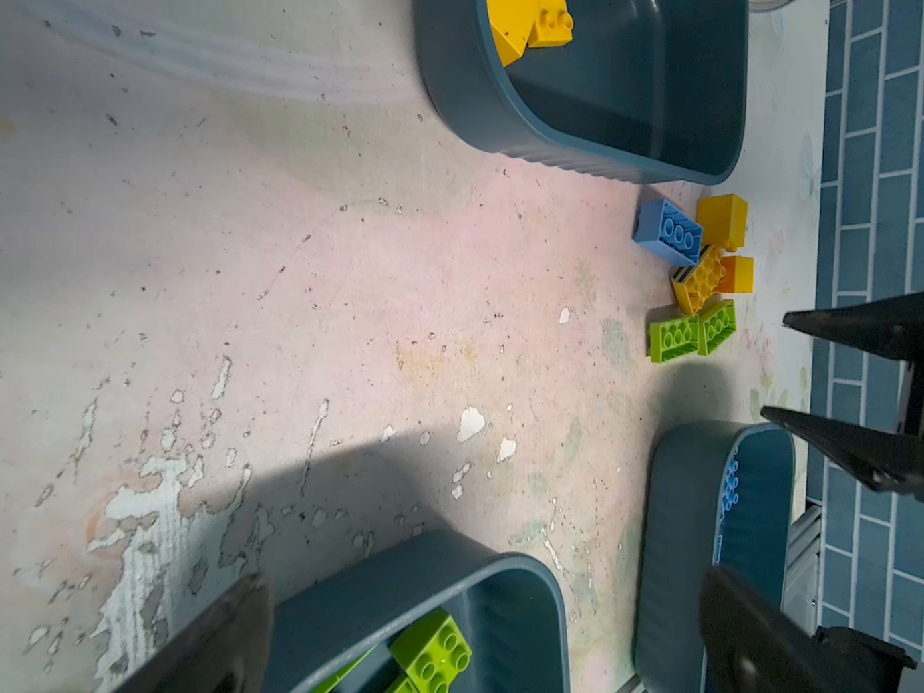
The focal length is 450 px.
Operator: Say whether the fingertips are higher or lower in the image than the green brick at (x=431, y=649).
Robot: Higher
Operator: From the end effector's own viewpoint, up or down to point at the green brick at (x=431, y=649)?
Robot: Down
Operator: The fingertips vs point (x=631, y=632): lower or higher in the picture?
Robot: Higher
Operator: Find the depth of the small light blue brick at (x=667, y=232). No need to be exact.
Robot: 36 centimeters
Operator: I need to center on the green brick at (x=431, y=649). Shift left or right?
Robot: Left
